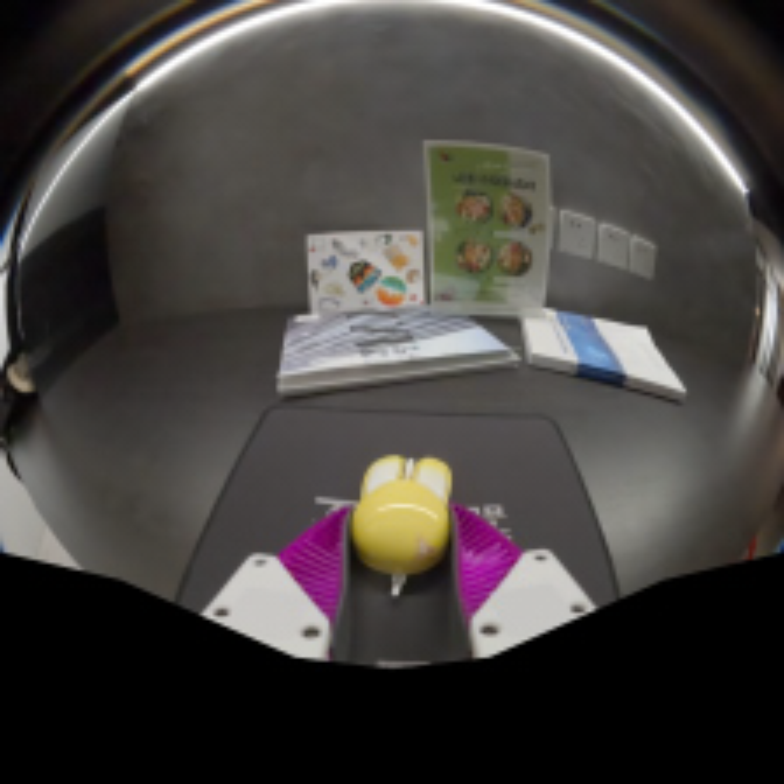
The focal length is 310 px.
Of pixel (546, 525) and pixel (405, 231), pixel (546, 525) is lower.
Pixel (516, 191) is 24.3 centimeters above the table.
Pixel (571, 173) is 32.6 centimeters above the table.
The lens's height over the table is 19.0 centimeters.
